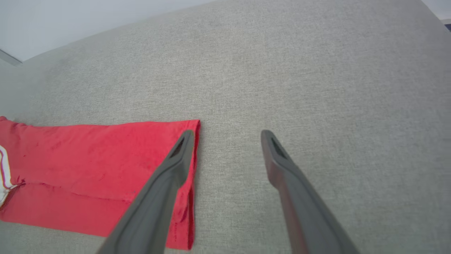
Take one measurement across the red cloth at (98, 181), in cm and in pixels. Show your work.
True size ≈ 14.9 cm
Edge pixels: (98, 235), (100, 125)
Size in pixels = √((100 - 98)² + (235 - 125)²) = 110 px
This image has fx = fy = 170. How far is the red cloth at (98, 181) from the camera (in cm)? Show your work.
Distance from the camera = focal length × true size / size in pixels = 170 × 14.9 / 110 = 23.0 cm
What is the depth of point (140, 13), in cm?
54.3
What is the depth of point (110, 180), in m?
0.222
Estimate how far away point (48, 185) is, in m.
0.247
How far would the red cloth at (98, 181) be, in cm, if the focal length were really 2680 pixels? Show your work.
Distance from the camera = focal length × true size / size in pixels = 2680 × 14.9 / 110 = 363.0 cm
